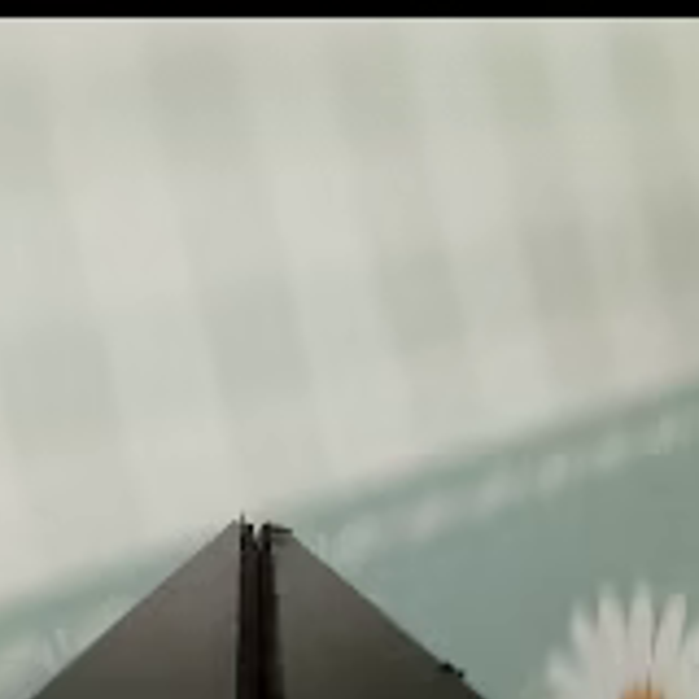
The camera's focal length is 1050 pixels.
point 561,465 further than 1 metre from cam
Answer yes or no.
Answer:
no
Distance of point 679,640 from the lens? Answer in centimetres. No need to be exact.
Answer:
47 centimetres
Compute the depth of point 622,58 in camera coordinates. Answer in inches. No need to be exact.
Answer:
20 inches
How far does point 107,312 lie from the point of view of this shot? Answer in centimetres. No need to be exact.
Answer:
35 centimetres
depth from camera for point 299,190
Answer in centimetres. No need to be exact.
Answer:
39 centimetres
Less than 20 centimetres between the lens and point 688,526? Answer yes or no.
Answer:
no
